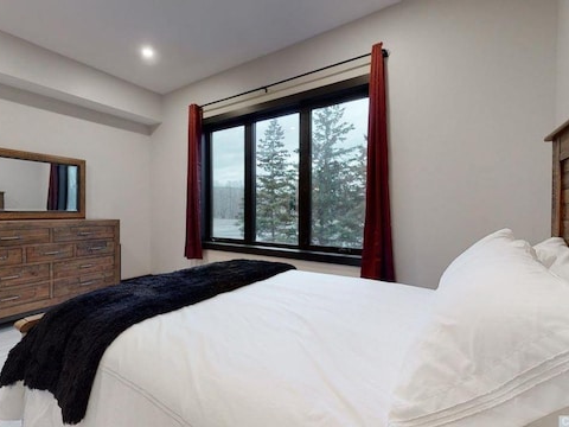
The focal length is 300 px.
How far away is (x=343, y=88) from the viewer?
2.76 metres

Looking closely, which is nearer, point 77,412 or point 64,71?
point 77,412

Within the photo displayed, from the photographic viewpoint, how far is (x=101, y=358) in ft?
3.11

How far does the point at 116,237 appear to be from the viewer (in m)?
3.31

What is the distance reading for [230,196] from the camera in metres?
3.72

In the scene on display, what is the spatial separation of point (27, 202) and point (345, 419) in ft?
12.0

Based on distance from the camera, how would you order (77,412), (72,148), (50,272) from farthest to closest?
(72,148) → (50,272) → (77,412)

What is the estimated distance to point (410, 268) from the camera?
251 centimetres

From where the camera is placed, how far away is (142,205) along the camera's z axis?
414 cm

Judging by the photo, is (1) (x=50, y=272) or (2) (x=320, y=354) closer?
(2) (x=320, y=354)

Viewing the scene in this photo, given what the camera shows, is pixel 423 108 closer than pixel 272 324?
No

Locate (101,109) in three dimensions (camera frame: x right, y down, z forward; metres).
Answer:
(-2.33, -1.31, 3.51)

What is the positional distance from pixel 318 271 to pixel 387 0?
2329 mm

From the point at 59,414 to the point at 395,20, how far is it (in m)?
3.26

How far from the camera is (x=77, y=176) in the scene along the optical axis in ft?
10.8

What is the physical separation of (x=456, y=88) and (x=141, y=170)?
3773 millimetres

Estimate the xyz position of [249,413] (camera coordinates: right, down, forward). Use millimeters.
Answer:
(-86, 464, 689)

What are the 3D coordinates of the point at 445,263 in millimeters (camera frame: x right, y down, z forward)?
(1166, 375, 2397)

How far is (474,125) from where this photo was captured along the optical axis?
7.55 ft

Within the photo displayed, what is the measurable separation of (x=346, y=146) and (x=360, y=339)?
2150 millimetres

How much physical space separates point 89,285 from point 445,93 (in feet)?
12.4

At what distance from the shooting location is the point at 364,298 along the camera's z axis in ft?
5.03

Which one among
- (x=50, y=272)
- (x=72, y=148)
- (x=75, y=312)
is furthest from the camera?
(x=72, y=148)
